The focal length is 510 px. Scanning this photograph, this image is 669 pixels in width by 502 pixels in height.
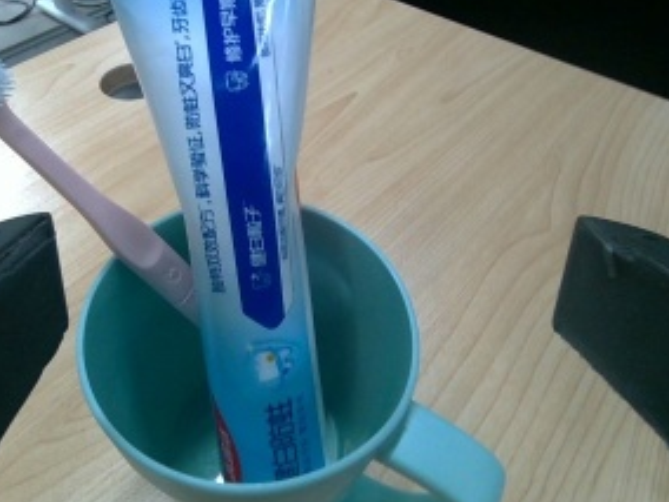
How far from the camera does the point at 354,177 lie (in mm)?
318

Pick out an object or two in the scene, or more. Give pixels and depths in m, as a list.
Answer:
- teal mug (366, 333): 0.165 m
- blue-white toothpaste tube (243, 159): 0.111 m

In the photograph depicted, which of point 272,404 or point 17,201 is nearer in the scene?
point 272,404

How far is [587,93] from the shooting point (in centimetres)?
40.3

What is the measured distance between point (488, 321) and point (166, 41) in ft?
0.680

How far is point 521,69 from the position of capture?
0.416 m

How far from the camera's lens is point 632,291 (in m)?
0.078

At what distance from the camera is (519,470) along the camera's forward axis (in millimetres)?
217

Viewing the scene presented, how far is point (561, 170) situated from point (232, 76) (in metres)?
0.287

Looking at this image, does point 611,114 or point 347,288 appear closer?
point 347,288

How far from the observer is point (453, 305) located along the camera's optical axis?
10.46 inches

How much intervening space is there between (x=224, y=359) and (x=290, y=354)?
0.055 feet

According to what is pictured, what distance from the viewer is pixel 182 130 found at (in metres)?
0.110

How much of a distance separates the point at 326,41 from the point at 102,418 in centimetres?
37.5

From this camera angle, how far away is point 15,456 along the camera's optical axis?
0.193 metres

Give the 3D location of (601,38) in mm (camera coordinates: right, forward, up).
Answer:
(264, 535, 212)

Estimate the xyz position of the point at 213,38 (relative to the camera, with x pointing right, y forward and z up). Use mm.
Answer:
(-26, 105, 45)

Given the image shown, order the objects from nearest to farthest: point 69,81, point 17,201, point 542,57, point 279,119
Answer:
1. point 279,119
2. point 17,201
3. point 69,81
4. point 542,57
